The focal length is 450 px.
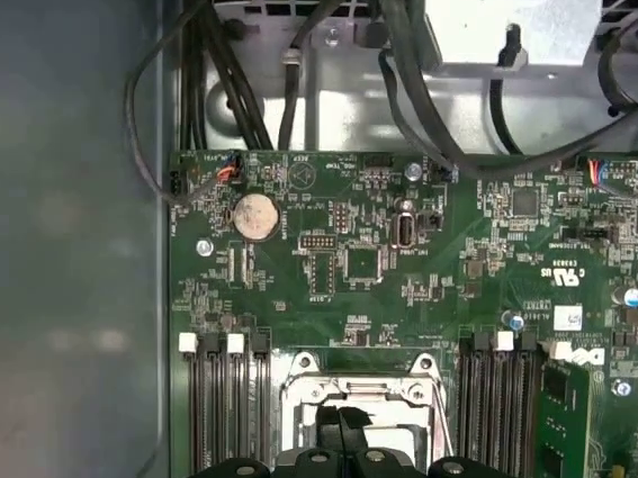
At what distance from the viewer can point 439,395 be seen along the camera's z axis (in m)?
0.20

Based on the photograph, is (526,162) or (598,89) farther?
(598,89)

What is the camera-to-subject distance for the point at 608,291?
0.680ft

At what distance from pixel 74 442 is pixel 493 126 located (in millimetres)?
213

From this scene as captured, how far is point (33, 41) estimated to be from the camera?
10.8cm

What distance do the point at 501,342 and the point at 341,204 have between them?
91mm

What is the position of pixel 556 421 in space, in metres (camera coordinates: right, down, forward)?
(0.101, 0.078, 0.188)

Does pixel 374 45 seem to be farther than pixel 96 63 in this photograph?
Yes

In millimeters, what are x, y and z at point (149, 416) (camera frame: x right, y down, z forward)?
(-72, 76, 185)

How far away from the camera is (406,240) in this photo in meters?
0.19

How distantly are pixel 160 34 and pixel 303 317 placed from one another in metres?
0.14

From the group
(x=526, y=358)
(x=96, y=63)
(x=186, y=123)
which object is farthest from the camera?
(x=186, y=123)

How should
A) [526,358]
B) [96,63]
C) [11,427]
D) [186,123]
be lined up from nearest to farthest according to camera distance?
[11,427] < [96,63] < [526,358] < [186,123]

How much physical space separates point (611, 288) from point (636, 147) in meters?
0.07

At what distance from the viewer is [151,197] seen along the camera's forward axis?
0.19m

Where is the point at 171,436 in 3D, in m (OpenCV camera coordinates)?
(-0.069, 0.093, 0.203)

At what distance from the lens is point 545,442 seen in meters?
0.19

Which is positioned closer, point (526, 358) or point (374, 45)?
point (526, 358)

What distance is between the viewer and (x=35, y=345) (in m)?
0.11

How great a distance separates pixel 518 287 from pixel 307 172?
0.11m

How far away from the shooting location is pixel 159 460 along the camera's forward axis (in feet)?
0.64

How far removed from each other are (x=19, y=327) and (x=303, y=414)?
0.13 m

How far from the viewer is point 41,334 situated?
0.11 m
